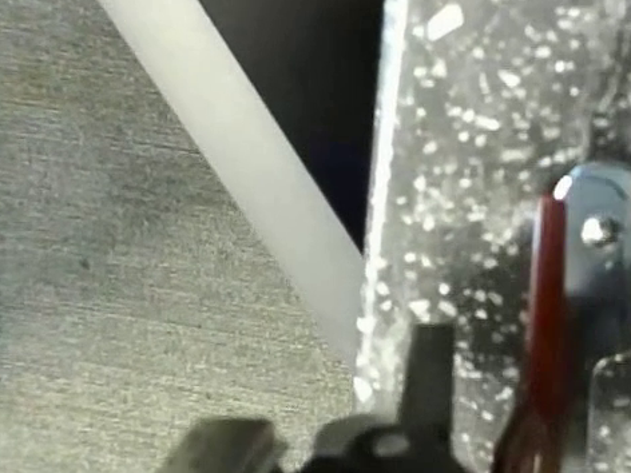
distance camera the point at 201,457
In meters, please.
0.114 meters
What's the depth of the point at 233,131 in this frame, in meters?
0.215 meters
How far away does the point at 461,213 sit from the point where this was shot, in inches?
6.2 inches
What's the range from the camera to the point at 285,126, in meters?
0.212 meters
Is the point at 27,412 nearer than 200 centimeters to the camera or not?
yes
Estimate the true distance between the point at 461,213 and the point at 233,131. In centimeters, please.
7.2 centimeters
